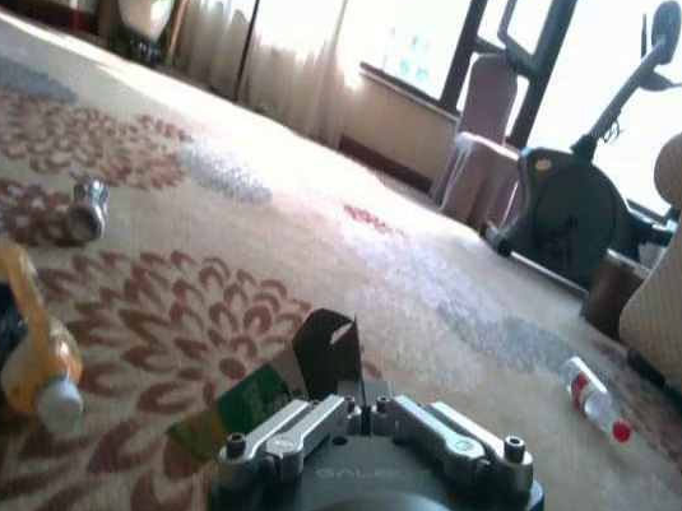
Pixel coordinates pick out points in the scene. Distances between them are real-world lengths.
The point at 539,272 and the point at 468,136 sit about 83 centimetres from each other.
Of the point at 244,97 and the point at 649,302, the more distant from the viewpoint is the point at 244,97.
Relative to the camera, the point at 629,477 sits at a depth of 80 centimetres.
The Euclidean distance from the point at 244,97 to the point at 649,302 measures 260 centimetres.
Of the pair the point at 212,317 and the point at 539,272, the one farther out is the point at 539,272.
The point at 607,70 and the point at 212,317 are 349 centimetres apart.
